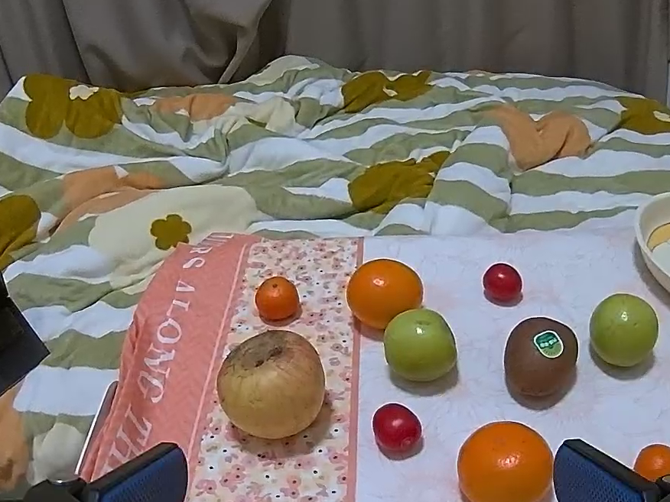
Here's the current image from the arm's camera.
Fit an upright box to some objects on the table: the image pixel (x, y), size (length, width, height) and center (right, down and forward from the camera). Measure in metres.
1. red cherry tomato: [396, 430], [0.030, 0.028, 0.022], [0.039, 0.118, 0.355] m
2. brown kiwi: [541, 354], [0.050, 0.048, 0.040], [0.144, 0.077, 0.380] m
3. green fruit: [623, 328], [0.048, 0.040, 0.047], [0.213, 0.062, 0.384] m
4. green fruit: [419, 345], [0.050, 0.035, 0.046], [0.059, 0.073, 0.393] m

